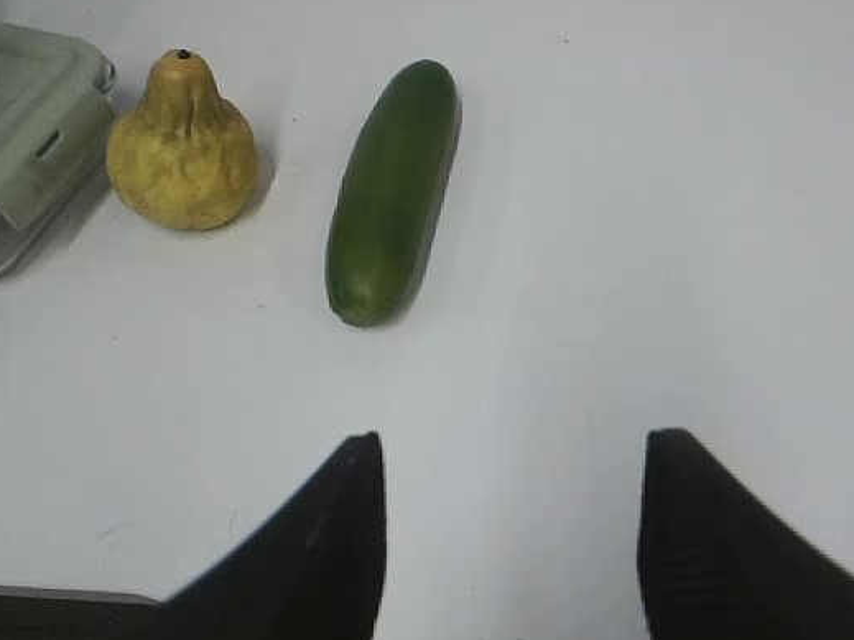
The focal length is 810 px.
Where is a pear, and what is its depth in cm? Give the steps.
Location: (181, 122)
Edge pixels: (145, 218), (225, 97)
Size in pixels = √((225 − 145)² + (218 − 97)²) = 145 px
Physical size ≈ 7.4 cm
Depth = focal length × physical size ÷ size in pixels = 810 × 7.4 ÷ 145 = 41.3 cm
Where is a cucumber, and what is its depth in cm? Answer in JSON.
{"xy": [389, 191], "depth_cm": 40.6}
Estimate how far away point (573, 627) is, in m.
0.333
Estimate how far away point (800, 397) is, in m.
0.390
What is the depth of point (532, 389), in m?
0.392
